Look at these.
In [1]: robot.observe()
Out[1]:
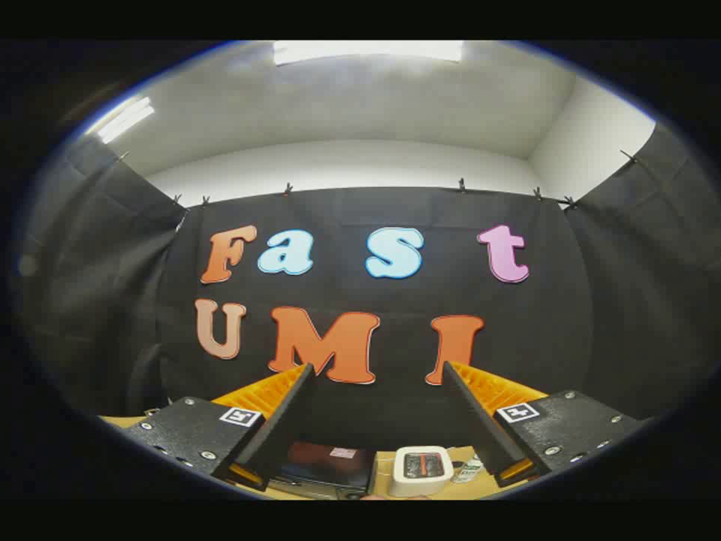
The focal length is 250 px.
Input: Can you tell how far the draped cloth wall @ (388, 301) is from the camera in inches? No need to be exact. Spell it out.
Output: thirty-one inches
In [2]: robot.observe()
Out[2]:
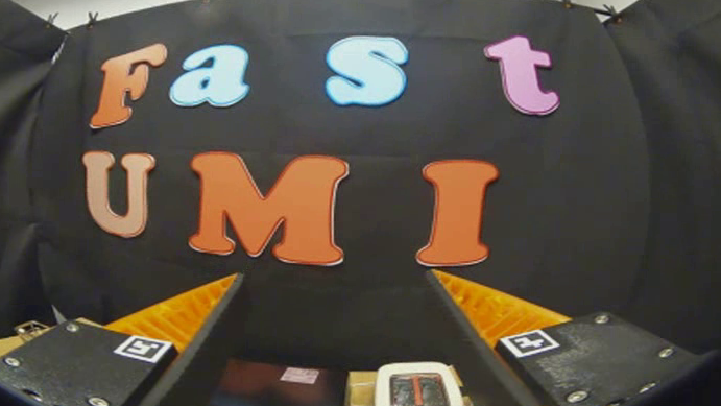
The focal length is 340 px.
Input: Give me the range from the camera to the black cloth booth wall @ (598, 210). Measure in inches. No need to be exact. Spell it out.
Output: twenty-nine inches
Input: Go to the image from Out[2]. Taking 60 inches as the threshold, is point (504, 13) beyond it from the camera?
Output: no
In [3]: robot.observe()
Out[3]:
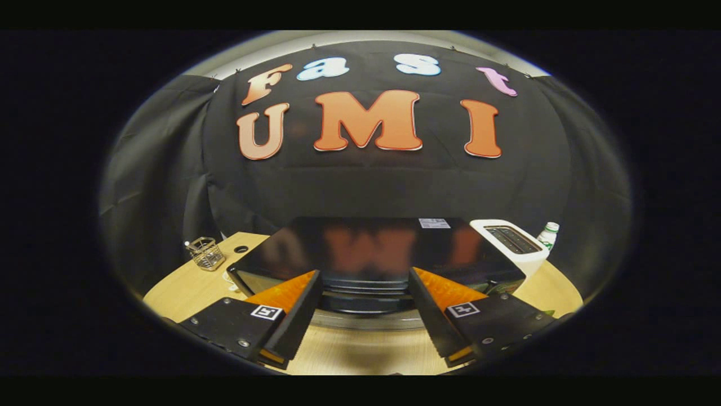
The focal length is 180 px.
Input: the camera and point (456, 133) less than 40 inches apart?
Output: yes
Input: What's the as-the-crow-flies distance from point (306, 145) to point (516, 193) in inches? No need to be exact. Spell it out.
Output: thirty-three inches
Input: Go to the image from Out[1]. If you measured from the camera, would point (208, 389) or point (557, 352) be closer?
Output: point (557, 352)
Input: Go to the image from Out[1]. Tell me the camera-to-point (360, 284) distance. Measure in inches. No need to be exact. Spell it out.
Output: thirty-two inches
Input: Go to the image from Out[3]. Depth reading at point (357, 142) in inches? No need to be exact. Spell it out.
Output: twenty-three inches
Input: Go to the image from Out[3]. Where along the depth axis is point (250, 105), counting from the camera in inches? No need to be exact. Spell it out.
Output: twenty-two inches
